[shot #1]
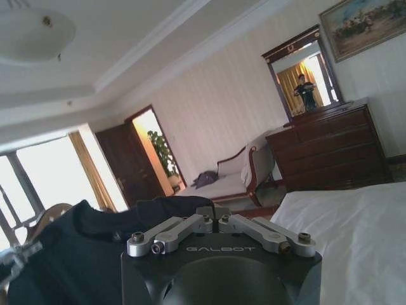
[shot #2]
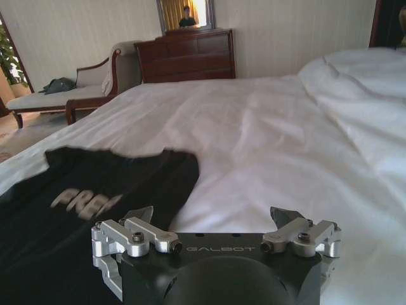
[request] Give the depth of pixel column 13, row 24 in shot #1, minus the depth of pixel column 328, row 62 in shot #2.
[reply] 0.63 m
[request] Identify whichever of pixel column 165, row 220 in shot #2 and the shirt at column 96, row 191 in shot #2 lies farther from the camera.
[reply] The shirt at column 96, row 191 in shot #2
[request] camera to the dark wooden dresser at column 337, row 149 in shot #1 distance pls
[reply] Approx. 2.76 m
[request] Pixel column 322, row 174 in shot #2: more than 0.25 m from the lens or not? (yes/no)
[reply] Yes
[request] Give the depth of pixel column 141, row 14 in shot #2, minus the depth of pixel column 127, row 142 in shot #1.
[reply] -2.06 m
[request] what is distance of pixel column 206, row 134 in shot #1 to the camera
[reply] Approx. 4.22 m
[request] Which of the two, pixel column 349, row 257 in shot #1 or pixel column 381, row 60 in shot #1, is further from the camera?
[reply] Pixel column 381, row 60 in shot #1
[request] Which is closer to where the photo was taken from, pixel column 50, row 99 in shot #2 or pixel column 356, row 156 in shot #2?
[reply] Pixel column 356, row 156 in shot #2
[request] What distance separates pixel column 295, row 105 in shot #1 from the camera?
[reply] Approx. 3.26 m
